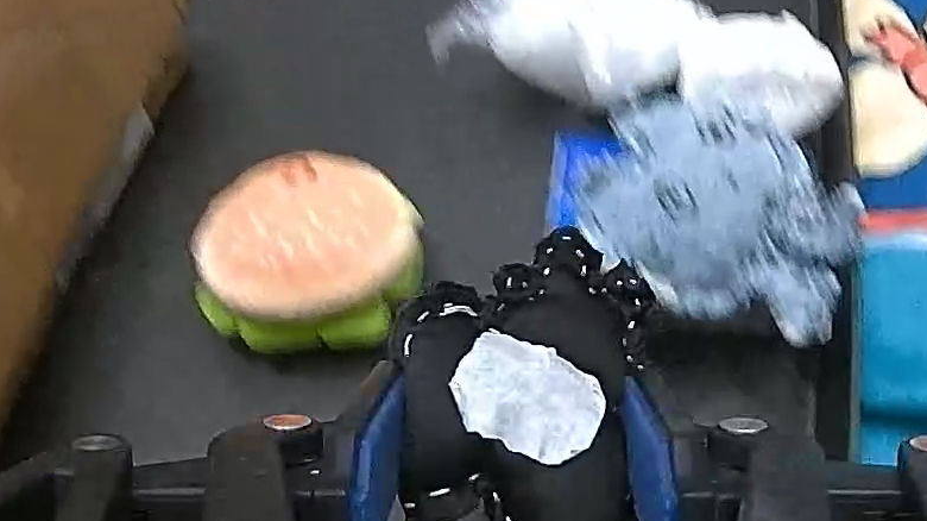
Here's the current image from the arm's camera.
[request] If the picture were reflected across its vertical centre line, is the black plush toy at column 522, row 410 then to the left or right of the blue-grey plush at column 713, row 208?
[reply] right
[request] To make the blue-grey plush at column 713, row 208 bump the black plush toy at column 522, row 410 by a sideways shove, should the shove go rightward or leftward, as the camera sees it?
[reply] leftward
[request] Is the burger plush at column 303, row 249 lost if only the right half of the frame is kept?
[reply] yes
